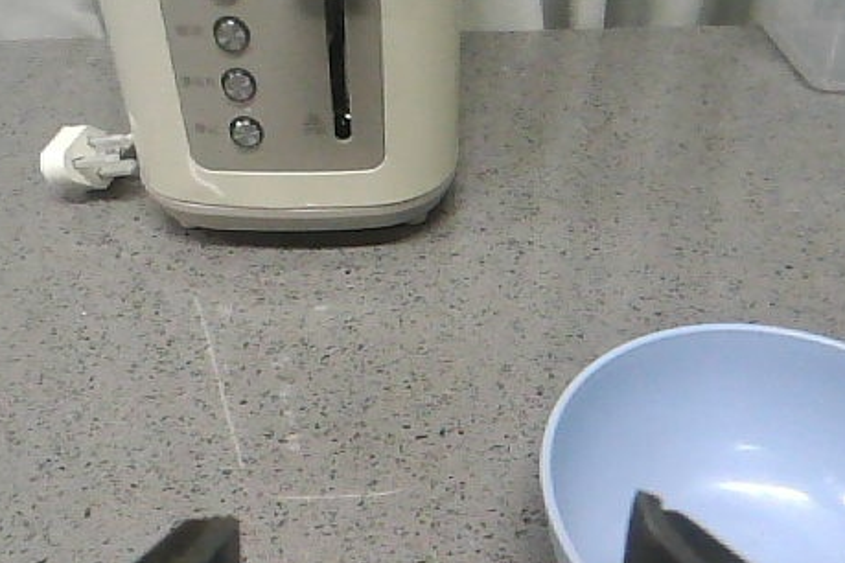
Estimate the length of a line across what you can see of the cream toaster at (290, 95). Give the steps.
Real size ≈ 14.0 cm
Endpoints: (124, 95), (457, 95)
Apparent size = 457 − 124 = 333 px
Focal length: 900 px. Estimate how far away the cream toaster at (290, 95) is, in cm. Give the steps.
Depth = focal length × real size / apparent size = 900 × 14.0 / 333 = 37.8 cm
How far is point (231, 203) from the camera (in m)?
0.399
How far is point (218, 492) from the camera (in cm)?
31.5
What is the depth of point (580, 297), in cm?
39.6
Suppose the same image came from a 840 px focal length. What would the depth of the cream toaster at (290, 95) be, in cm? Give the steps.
Depth = focal length × real size / apparent size = 840 × 14.0 / 333 = 35.3 cm
